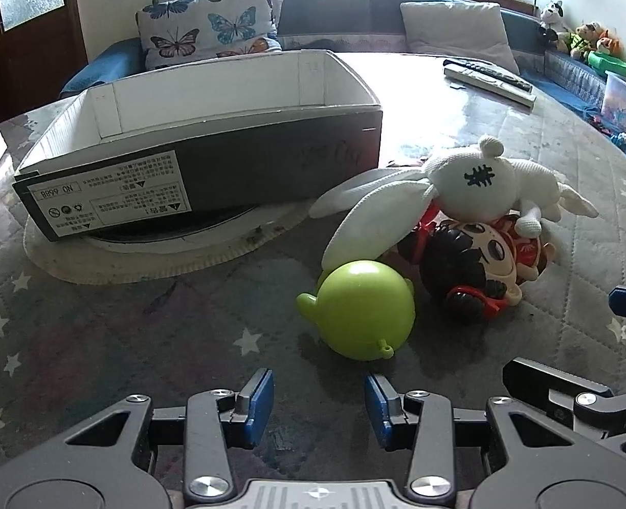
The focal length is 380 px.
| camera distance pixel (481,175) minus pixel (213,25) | -1.220 m |
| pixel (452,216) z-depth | 0.207 m |
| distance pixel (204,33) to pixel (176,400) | 1.677 m |
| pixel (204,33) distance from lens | 1.421 m |
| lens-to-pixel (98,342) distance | 0.206 m |
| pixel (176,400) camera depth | 0.181 m |
